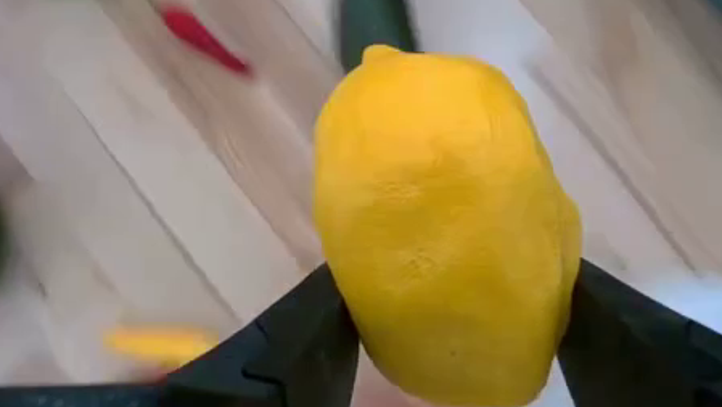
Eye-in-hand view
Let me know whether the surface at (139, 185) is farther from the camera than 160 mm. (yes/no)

Yes

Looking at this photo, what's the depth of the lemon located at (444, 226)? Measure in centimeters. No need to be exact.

8 cm

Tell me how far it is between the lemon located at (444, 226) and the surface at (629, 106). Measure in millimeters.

215 mm

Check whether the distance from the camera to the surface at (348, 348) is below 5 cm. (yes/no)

No

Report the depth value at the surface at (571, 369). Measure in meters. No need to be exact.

0.09 m

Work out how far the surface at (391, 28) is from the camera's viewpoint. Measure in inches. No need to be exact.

9 in

